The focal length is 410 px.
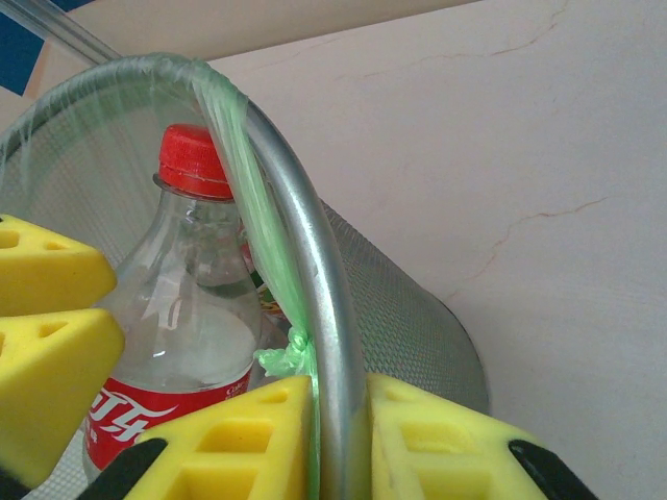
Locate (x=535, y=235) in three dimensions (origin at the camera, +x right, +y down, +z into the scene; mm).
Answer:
(164, -11, 328)

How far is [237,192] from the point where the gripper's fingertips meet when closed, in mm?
56

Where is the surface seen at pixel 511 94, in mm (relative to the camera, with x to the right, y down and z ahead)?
(164, -142, 371)

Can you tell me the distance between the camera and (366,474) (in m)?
0.070

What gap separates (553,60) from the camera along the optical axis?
1.182ft

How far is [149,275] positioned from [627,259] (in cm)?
31.6

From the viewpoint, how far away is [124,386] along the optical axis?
134mm

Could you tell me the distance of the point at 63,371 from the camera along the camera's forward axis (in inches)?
3.74

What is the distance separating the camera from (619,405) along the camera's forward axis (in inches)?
10.68

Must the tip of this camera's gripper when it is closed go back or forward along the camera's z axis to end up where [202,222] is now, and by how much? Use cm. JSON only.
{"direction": "forward", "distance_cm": 4.1}

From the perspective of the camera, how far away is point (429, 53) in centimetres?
42.8

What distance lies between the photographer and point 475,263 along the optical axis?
34.5 cm

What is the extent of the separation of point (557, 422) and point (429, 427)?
0.272 meters

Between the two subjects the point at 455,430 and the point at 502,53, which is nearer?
the point at 455,430

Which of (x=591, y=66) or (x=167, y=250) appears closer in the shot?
(x=167, y=250)

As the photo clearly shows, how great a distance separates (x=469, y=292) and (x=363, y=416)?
0.949 ft

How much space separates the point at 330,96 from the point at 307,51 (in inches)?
3.51

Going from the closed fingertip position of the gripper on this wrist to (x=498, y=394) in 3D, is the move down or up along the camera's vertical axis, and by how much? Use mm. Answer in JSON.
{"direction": "down", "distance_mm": 76}

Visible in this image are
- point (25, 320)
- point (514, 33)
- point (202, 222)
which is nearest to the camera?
point (25, 320)

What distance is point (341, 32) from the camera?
19.68 inches

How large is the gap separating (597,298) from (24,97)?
30.83 inches

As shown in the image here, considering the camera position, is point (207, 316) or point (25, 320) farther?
point (207, 316)

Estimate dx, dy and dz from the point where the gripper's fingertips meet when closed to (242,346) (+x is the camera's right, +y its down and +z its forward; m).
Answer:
(-0.033, 0.000, 0.049)

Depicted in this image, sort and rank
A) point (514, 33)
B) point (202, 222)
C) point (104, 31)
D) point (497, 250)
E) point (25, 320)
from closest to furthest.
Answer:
point (25, 320) → point (202, 222) → point (497, 250) → point (514, 33) → point (104, 31)

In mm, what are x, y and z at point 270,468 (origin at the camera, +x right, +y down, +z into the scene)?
(-9, 31, 57)

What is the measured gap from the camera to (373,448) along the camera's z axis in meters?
0.070

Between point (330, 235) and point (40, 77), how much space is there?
759mm
